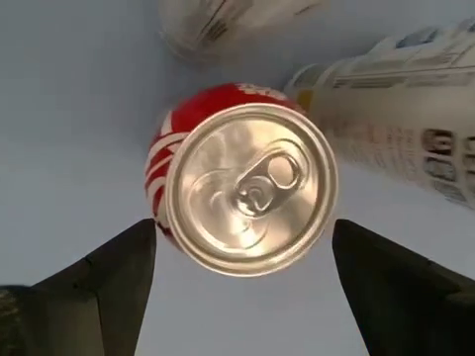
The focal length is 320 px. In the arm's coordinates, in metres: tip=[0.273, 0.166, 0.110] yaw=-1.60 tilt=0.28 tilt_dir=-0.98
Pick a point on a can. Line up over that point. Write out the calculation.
Can: pixel (240, 166)
Going straight down, the gripper lands at: (247, 235)
Offset right in the picture ≈ -0.004 m
Offset up in the picture ≈ 0.024 m
Picture right, in the arm's axes = (cos(yaw), sin(yaw)) = (cos(-1.60), sin(-1.60)) = (-0.029, -1.000)
Picture up, in the arm's axes = (-sin(yaw), cos(yaw)) = (1.000, -0.029)
Move = offset right · picture right + offset up · picture up = -0.004 · (-0.029, -1.000) + 0.024 · (1.000, -0.029) = (0.024, 0.003) m
Target = tip + move = (0.273, 0.166) + (0.024, 0.003) = (0.297, 0.169) m
Length of the move = √(0.024² + 0.003²) = 0.024 m
Lined up to begin with (within 0.02 m)? 0.024 ≥ 0.02, so no
